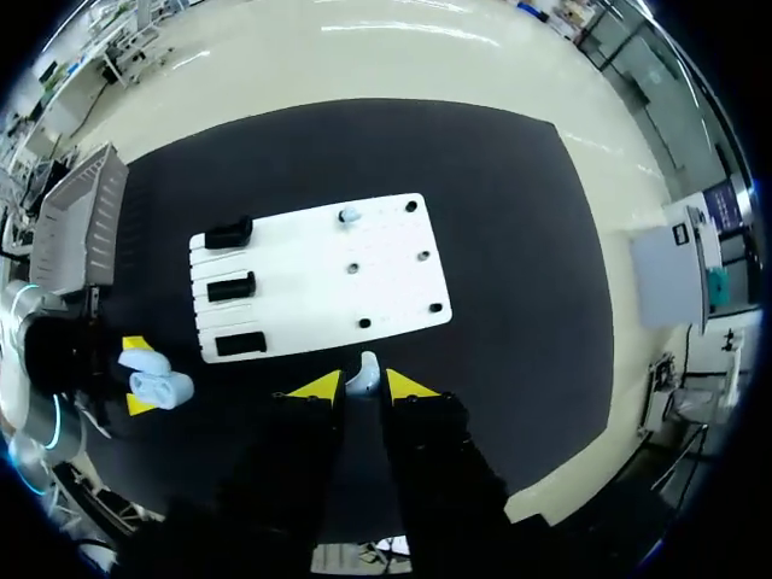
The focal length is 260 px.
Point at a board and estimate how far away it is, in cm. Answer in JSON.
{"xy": [386, 291], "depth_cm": 27.6}
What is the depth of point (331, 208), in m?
0.283
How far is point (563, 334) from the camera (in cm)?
29.6
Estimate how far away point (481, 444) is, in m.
0.265
